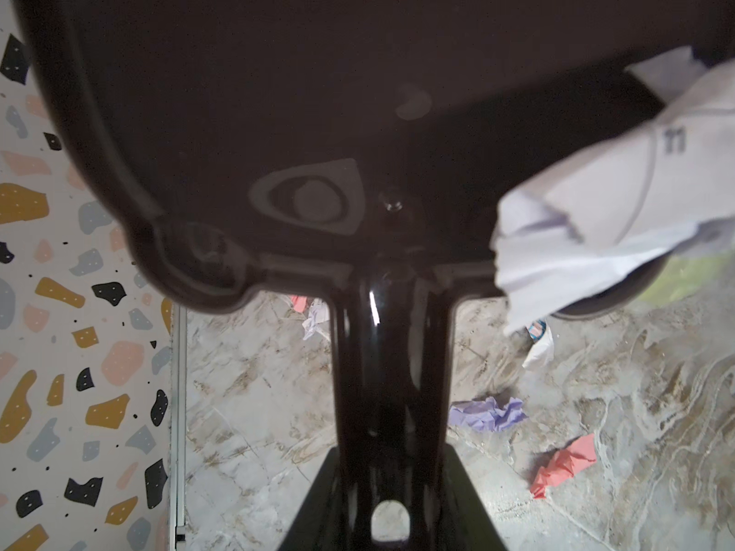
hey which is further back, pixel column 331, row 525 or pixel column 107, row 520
Pixel column 107, row 520.
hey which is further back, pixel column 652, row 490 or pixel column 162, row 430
Pixel column 162, row 430.
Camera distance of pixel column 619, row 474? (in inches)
12.6in.
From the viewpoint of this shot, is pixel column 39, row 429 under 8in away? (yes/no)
No.
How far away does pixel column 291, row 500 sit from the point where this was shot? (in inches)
15.5in.
